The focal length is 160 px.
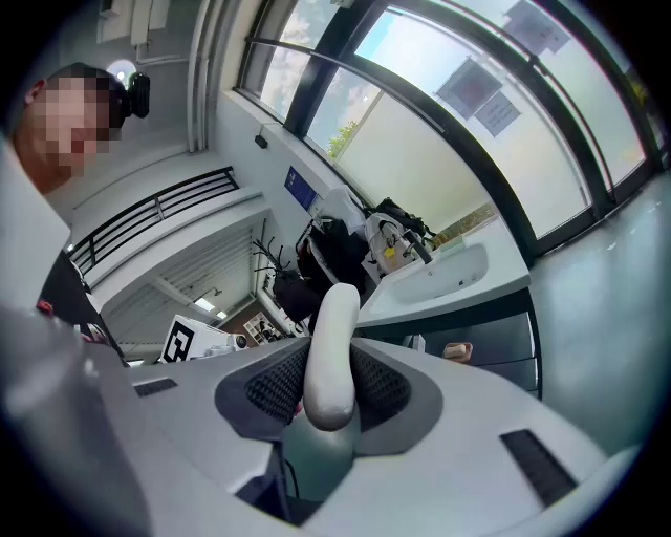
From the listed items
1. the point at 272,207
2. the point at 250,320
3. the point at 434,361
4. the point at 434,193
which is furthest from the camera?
the point at 250,320

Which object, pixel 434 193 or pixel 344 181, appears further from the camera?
pixel 344 181

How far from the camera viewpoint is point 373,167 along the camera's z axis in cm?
136.2

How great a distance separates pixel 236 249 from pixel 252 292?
7.423 feet

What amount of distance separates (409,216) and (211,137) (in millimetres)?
3890

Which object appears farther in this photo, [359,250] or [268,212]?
[268,212]

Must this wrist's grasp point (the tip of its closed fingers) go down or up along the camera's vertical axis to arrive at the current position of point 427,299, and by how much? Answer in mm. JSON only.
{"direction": "down", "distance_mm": 111}

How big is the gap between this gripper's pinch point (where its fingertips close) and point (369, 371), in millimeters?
40

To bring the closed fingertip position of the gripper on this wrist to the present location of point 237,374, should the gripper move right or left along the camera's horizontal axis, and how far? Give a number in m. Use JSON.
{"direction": "left", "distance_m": 0.034}

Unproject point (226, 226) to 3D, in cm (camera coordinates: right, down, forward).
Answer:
(-141.4, -50.5, 184.9)

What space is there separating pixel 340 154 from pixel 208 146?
3063 mm

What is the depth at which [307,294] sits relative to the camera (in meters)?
1.282

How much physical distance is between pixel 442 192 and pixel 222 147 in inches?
141.22

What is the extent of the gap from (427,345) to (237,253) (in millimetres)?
3475

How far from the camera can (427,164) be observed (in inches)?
41.60

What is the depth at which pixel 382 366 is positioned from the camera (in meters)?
0.072

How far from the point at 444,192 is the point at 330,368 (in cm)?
151.0

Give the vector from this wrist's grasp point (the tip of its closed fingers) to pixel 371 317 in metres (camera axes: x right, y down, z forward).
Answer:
(0.172, 0.176, 0.542)

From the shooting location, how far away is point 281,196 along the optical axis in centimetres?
191.6

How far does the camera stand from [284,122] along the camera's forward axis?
4.939 feet

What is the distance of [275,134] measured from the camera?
142.6 centimetres

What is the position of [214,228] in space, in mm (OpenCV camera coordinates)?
(-1545, -466, 1753)

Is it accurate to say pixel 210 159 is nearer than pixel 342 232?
No

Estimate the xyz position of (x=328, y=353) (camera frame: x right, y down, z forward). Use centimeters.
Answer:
(-0.3, 5.6, 9.1)

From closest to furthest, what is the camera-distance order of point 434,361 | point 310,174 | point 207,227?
1. point 434,361
2. point 310,174
3. point 207,227

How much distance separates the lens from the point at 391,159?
4.007ft

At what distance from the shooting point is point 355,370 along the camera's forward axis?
9.2cm
